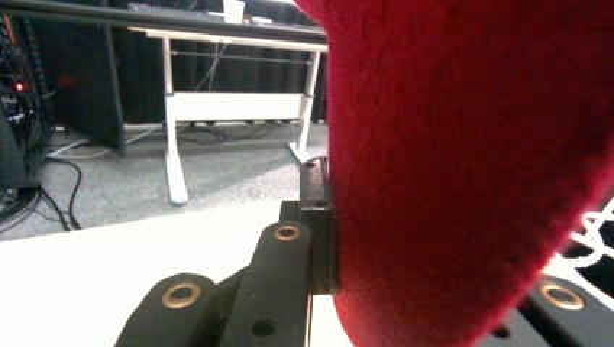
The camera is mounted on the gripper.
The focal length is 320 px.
Locate a white-legged desk and estimate the distance from the camera (m). Format: JSON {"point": [239, 107], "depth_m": 1.67}
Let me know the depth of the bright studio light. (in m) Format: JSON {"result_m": null}
Tell me how far into the scene the spot at column 133, row 279 sits, measured from the camera. (in m) Format: JSON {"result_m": 0.35}
